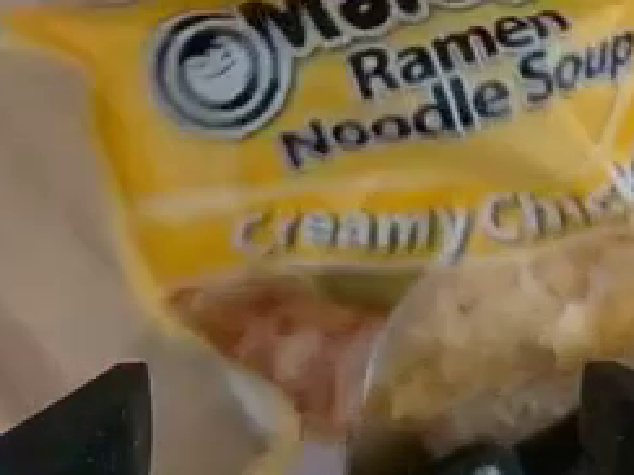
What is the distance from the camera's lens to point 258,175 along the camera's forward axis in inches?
5.33

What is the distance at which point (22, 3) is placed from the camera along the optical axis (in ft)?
0.529

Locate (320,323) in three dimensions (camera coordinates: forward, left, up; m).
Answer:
(0.151, -0.001, -0.015)

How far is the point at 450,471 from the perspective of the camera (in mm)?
185

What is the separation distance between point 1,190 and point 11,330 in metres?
0.030

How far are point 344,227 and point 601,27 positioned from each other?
57mm

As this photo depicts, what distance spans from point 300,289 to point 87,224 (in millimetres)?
53

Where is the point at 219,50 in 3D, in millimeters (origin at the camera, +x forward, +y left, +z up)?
(132, 15, 29)

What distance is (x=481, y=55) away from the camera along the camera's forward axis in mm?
141

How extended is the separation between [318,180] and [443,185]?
0.87 inches

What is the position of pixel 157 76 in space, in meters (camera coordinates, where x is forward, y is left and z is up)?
(0.131, 0.025, 0.025)

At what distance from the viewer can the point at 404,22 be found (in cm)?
13.9

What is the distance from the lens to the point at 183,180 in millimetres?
134

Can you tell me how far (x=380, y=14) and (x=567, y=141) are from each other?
0.040m

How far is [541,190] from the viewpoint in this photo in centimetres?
15.1

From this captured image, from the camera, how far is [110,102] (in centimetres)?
13.2

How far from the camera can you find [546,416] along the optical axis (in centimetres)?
19.3
